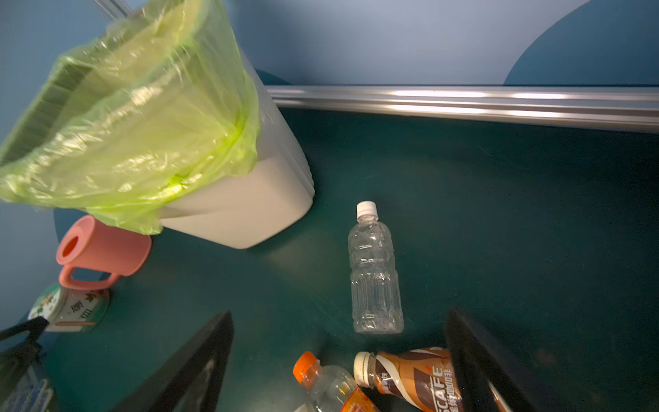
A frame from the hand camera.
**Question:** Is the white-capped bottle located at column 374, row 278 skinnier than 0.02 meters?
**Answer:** no

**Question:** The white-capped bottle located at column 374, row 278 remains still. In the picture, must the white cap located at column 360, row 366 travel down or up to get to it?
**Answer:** up

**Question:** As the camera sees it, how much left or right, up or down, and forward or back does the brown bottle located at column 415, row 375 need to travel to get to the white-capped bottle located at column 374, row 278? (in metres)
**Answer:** left: 0.033 meters / up: 0.076 meters / forward: 0.048 meters

